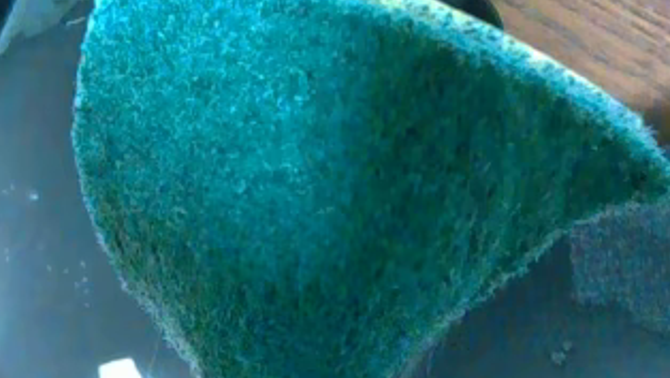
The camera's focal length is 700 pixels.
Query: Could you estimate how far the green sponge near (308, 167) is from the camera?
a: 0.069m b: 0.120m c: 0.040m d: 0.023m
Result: a
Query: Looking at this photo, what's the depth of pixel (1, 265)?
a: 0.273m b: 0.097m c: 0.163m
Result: a
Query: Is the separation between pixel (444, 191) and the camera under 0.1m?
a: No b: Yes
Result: b
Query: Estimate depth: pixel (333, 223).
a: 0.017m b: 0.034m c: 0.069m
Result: c
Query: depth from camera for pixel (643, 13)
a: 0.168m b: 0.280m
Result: b
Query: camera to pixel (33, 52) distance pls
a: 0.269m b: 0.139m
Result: a
